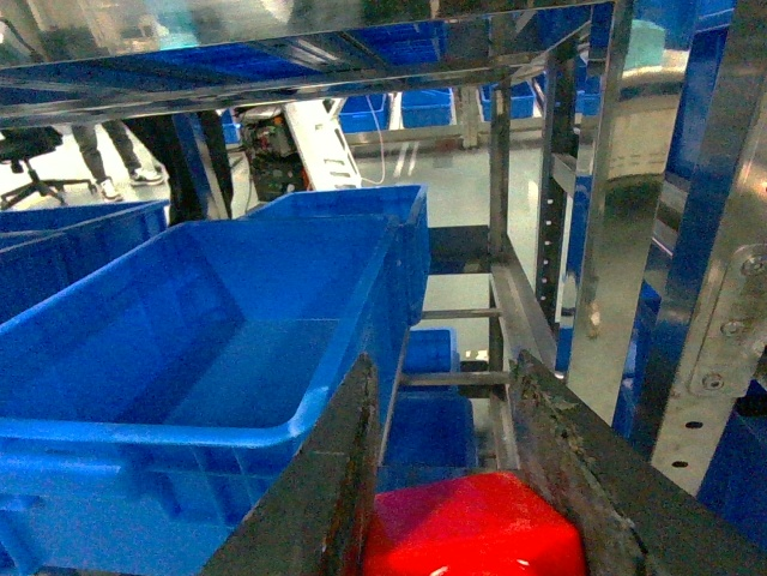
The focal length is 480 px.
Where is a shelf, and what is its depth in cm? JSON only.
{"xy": [599, 240], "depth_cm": 28.0}
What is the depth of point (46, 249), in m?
0.815
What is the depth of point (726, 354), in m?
0.348
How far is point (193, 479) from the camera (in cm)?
30.1
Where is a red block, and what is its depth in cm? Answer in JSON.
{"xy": [473, 528], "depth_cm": 7.3}
